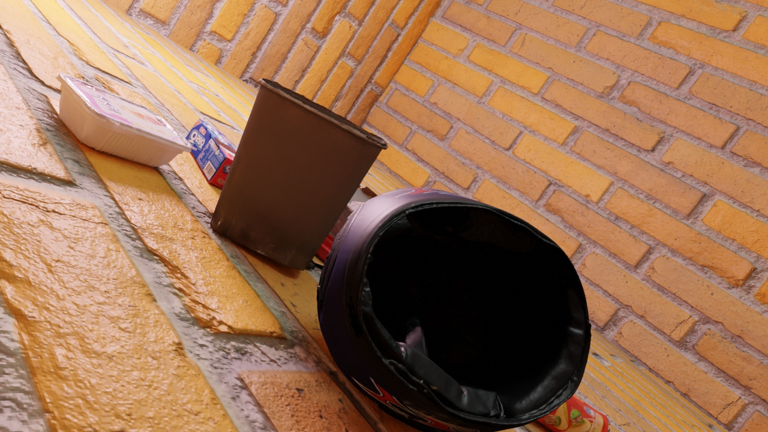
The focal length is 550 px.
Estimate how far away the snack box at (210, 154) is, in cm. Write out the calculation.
Edge pixels: (186, 136), (229, 170)
Actual size ≈ 10.3 cm
Apparent size = sqrt((229 - 186)^2 + (170 - 136)^2) = 55 px
Depth = focal length * actual size / apparent size = 550 * 10.3 / 55 = 103.0 cm
